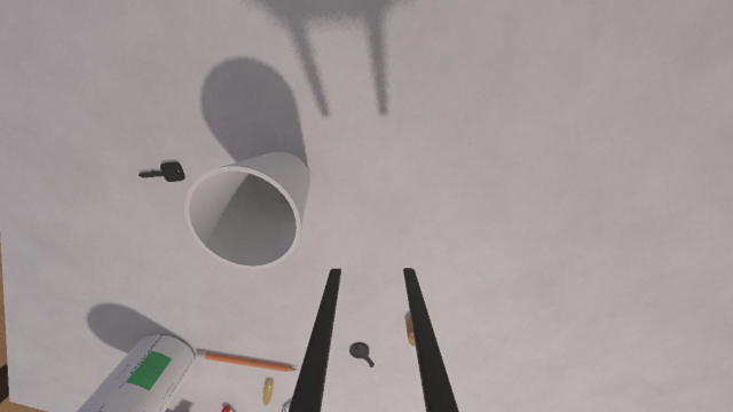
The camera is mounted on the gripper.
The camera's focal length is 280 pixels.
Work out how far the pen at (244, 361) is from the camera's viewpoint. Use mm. 370 millimetres.
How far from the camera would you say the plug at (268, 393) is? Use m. 0.387 metres.
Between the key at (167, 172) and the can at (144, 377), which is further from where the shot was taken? The can.
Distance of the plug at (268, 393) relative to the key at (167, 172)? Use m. 0.319 metres.
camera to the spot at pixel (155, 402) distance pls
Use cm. 30.5 centimetres.
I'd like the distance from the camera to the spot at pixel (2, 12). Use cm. 22.1 centimetres.
